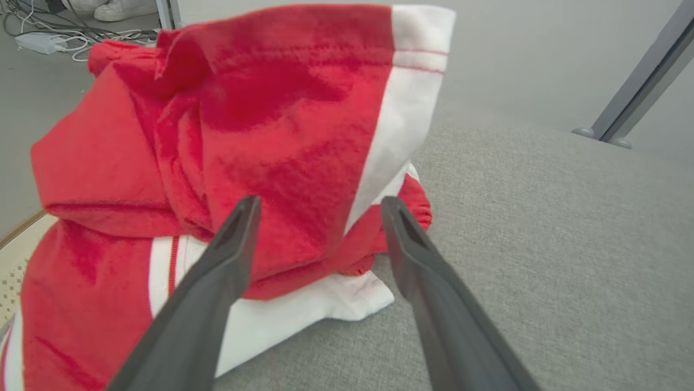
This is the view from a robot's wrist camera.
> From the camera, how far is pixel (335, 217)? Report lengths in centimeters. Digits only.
11.5
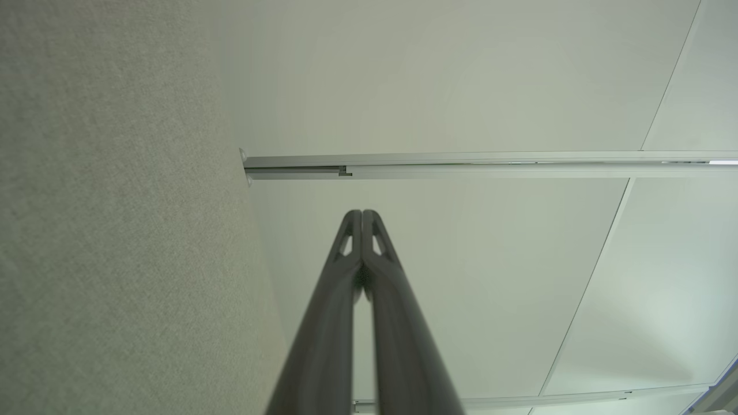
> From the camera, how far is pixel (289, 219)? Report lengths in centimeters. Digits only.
79.4
